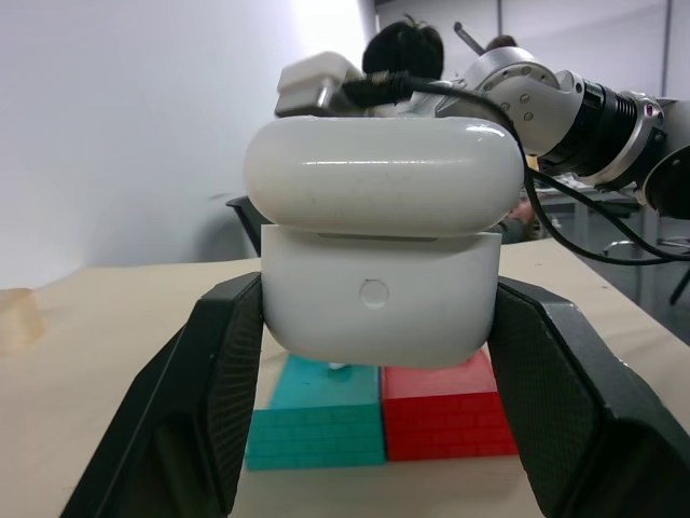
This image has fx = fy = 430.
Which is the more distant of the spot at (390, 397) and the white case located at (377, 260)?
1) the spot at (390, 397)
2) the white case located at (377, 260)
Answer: 1)
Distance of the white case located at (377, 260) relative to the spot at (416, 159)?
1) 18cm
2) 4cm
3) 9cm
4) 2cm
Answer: 4)
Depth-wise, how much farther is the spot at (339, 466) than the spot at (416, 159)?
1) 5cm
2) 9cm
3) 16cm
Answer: 3)
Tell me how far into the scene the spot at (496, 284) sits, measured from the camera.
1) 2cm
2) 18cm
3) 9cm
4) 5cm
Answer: 3)
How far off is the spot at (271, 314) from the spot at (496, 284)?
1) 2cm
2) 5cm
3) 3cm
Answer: 2)
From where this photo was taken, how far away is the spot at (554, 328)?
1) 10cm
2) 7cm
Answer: 2)
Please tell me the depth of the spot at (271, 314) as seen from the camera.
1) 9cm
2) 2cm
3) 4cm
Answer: 1)
